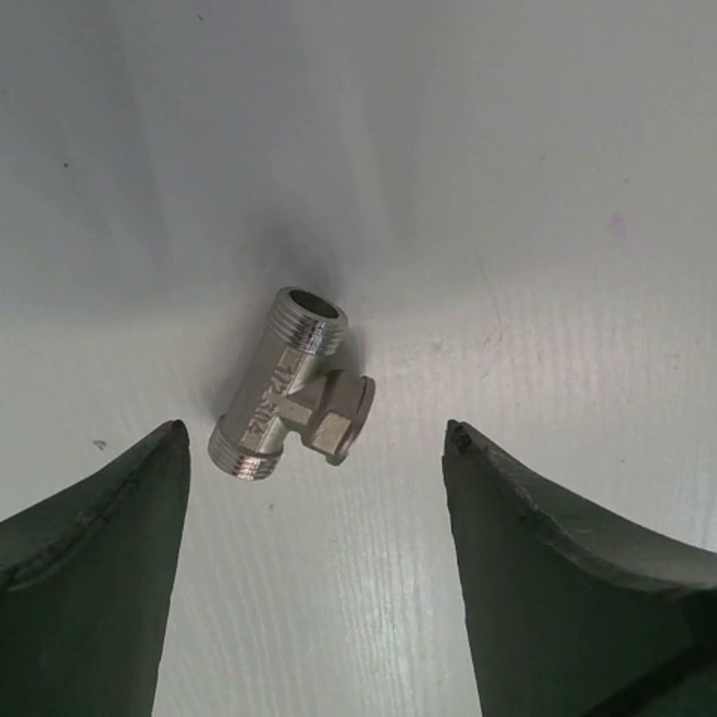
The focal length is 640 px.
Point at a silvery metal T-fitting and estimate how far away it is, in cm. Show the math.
Pixel: (308, 402)
Endpoints: (248, 373), (362, 426)
Size in pixels = √((362 - 248)² + (426 - 373)²) = 126 px
Real size ≈ 3.3 cm
Depth = focal length · real size / size in pixels = 640 · 3.3 / 126 = 16.8 cm
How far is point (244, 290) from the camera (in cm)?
17.1
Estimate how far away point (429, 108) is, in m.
0.153
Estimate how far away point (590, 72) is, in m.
0.151
